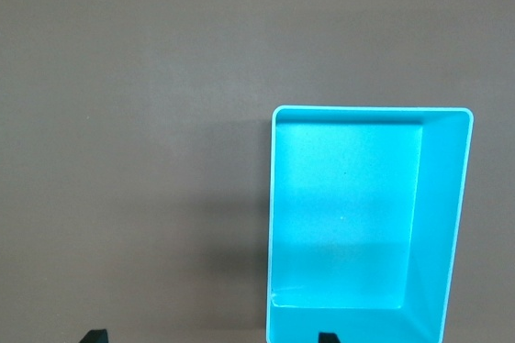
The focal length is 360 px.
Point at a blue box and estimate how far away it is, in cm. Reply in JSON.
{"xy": [367, 179], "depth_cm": 53.4}
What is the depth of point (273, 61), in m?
0.504
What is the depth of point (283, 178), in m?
0.537
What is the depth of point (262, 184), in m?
0.539
